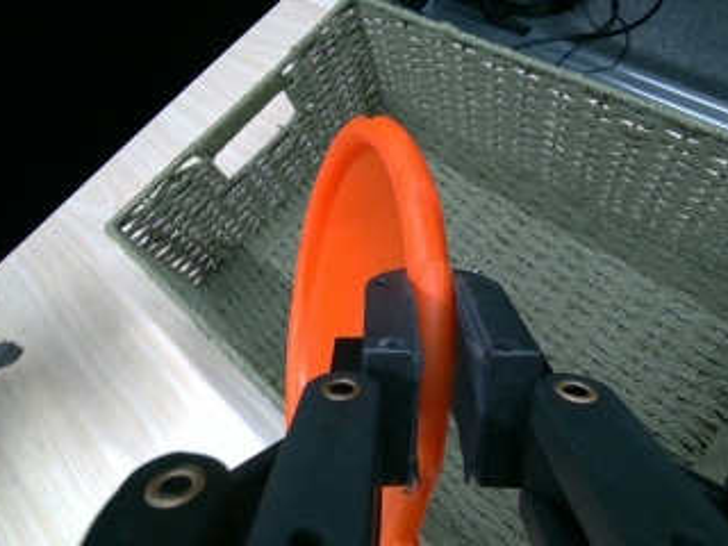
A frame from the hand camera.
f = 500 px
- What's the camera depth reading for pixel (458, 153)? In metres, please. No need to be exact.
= 0.43
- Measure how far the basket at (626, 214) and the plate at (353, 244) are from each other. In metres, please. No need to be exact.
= 0.24
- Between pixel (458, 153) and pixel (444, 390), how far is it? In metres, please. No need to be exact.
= 0.37
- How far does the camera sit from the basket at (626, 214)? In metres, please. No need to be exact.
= 0.35
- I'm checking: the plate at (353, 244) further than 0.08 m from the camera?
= Yes.
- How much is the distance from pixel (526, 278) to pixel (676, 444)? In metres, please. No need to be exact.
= 0.14
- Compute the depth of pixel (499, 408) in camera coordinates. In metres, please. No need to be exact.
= 0.07
